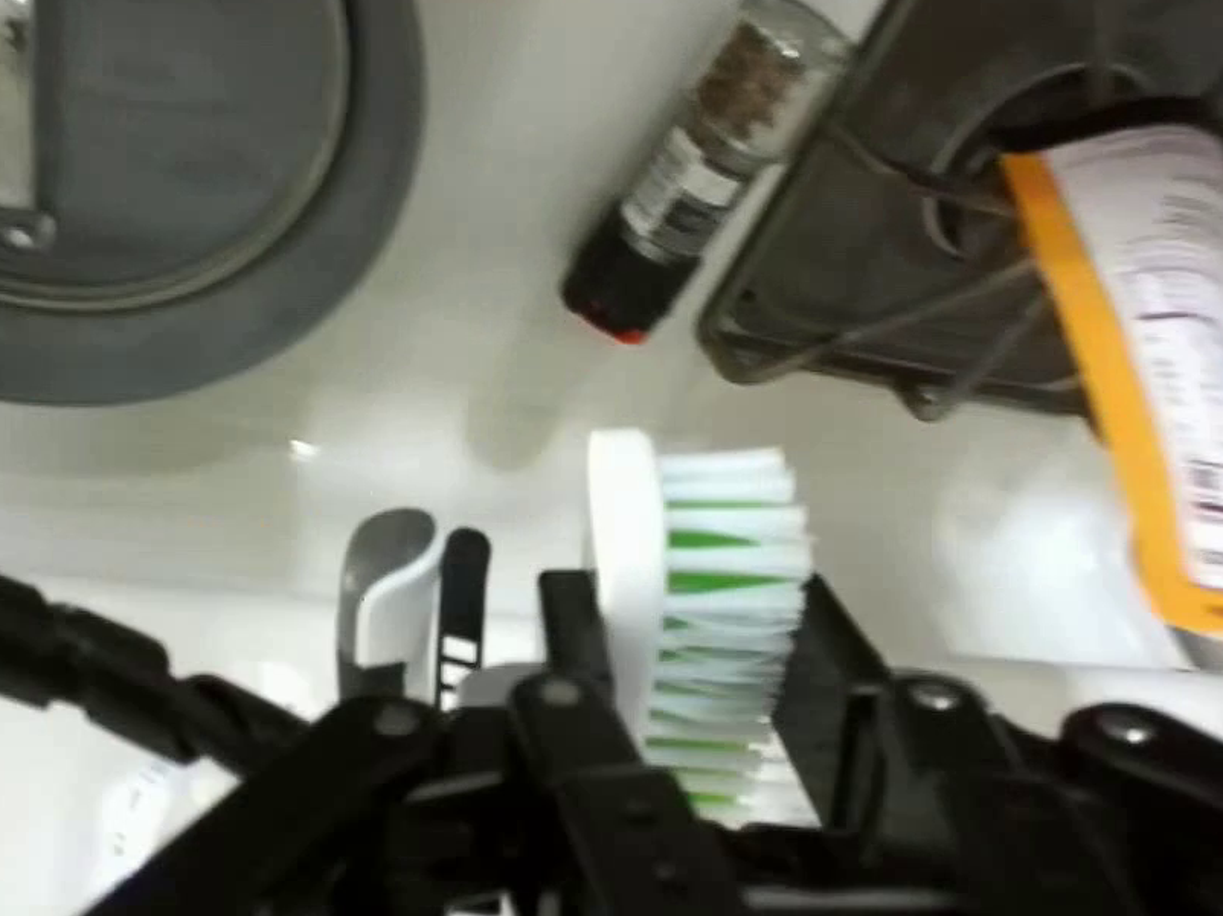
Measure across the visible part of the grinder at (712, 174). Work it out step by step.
Actual size ≈ 3.3 cm
Endpoints: (660, 139), (745, 196)
Apparent size = √((745 - 660)² + (196 - 139)²) = 102 px
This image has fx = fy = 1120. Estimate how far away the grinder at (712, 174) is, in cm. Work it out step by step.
Distance from the camera = focal length · actual size / apparent size = 1120 · 3.3 / 102 = 36.2 cm
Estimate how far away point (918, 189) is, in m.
0.386
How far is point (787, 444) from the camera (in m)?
0.517
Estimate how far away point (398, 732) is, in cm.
11.7
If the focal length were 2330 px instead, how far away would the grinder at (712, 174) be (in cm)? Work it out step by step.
Distance from the camera = focal length · actual size / apparent size = 2330 · 3.3 / 102 = 75.4 cm
